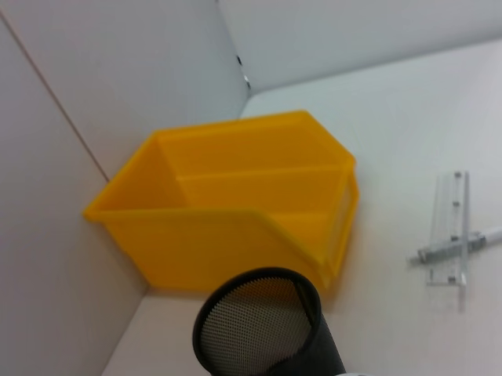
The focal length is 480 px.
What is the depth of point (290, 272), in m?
0.31
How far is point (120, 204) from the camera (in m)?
0.46
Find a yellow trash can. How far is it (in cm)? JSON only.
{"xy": [236, 228], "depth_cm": 37.4}
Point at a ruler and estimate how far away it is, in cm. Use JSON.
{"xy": [452, 228], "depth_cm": 41.7}
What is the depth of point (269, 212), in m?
0.52
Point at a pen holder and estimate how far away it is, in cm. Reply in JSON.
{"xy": [262, 332], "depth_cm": 34.7}
